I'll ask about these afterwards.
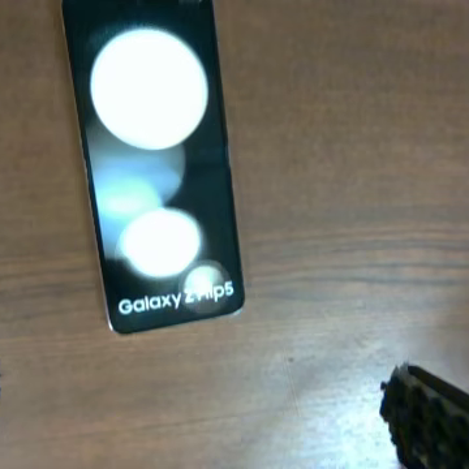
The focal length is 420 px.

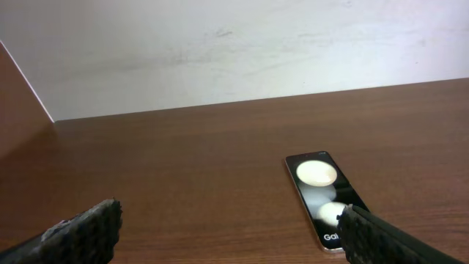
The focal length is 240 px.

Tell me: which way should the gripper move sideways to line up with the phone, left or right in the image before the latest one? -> left
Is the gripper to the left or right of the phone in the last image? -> left
